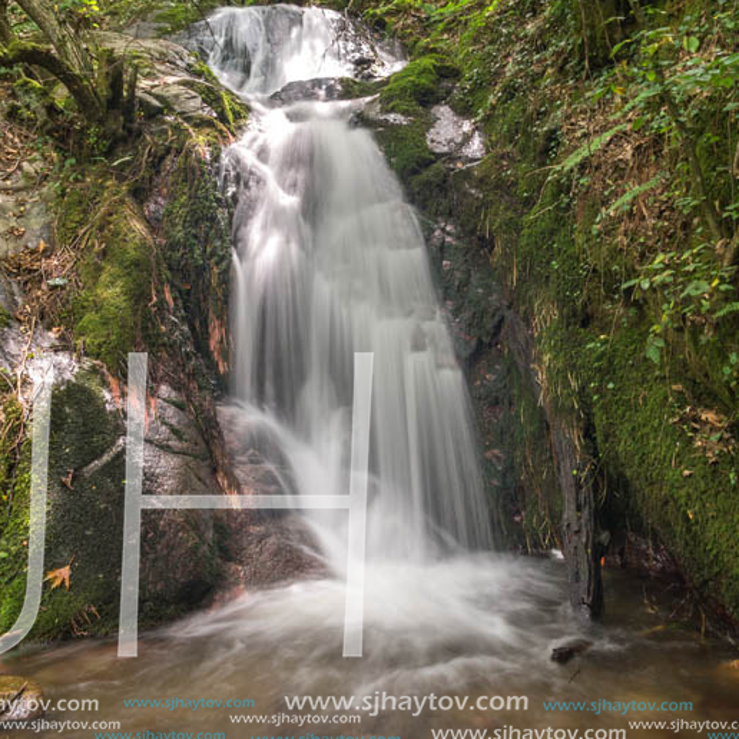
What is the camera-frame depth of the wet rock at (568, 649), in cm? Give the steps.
Edge pixels: (551, 661), (587, 639)
Physical size parallel to the image plane ≈ 27.0 cm
Size in pixels = √((587 − 551)² + (661 − 639)²) = 42 px
Focal length ≈ 560 px
Distance = focal length × physical size ÷ size in pixels = 560 × 27.0 ÷ 42 = 360.0 cm
